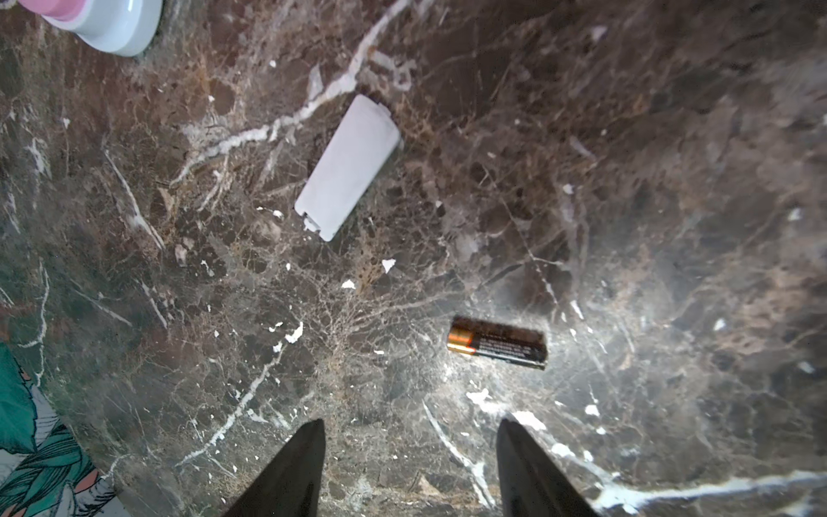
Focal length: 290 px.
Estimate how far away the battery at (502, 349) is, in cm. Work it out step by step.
True span: about 4.2 cm
Endpoints: (448, 337), (546, 359)
Span in pixels = sqrt((546 - 448)^2 + (359 - 337)^2) = 100 px
Depth = focal length * true span / span in pixels = 290 * 4.2 / 100 = 12.2 cm
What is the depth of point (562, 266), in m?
0.116
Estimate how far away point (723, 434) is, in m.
0.112
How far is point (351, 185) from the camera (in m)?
0.131
